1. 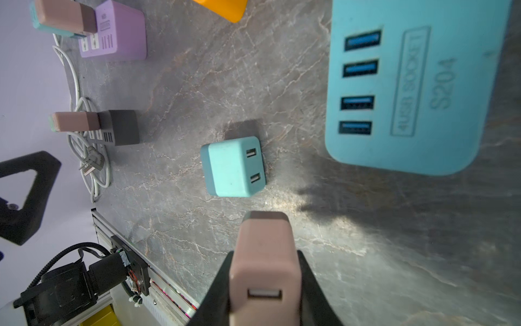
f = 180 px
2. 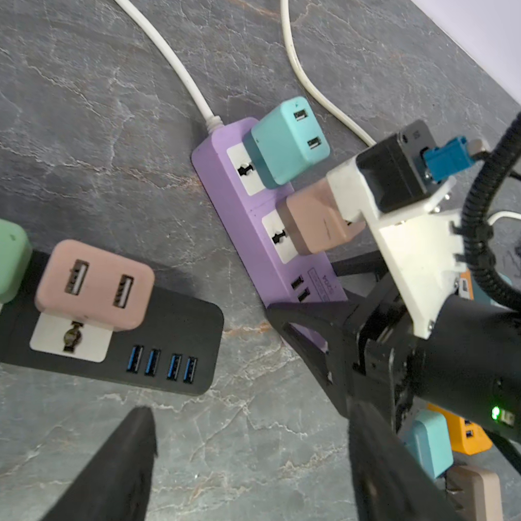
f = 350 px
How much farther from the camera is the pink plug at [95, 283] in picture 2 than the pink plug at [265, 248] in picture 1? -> 0.064m
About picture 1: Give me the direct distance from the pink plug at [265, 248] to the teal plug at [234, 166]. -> roughly 0.067m
